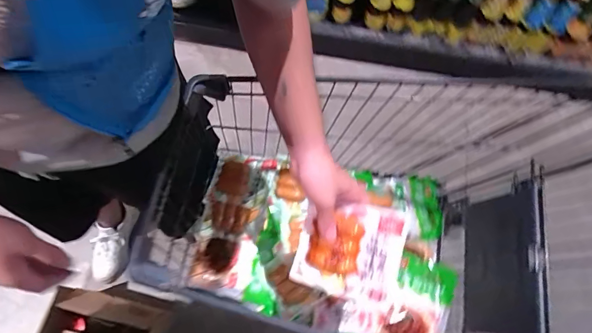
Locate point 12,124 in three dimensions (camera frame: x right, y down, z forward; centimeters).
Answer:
(-27.7, -4.2, 35.5)

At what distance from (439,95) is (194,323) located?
1.039 metres

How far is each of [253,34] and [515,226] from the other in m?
0.568

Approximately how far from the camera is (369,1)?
1.400 m

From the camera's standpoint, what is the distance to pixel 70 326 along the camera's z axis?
105.1 cm

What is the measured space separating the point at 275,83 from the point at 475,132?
1.340ft

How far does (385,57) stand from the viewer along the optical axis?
158.2 cm

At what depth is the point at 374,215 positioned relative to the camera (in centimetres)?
53.5

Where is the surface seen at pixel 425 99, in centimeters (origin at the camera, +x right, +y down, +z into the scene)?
(21.1, -10.9, 64.9)

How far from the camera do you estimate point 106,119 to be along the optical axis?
1.379 ft

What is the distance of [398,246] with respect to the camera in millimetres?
518

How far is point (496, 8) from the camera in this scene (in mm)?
1324

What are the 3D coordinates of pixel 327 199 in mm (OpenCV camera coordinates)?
(40, 43, 505)

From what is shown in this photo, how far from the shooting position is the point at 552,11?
134.9 centimetres

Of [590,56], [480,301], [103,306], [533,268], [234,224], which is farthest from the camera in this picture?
[590,56]

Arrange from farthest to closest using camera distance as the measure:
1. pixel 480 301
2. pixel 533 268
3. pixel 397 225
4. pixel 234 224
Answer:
pixel 234 224 → pixel 480 301 → pixel 533 268 → pixel 397 225

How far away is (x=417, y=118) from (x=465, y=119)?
0.075 metres

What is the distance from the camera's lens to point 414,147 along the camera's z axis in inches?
30.95

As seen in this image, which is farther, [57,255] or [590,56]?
[590,56]

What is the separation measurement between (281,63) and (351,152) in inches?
14.15

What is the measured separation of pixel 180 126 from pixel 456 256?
101.6 centimetres

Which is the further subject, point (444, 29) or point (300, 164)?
point (444, 29)
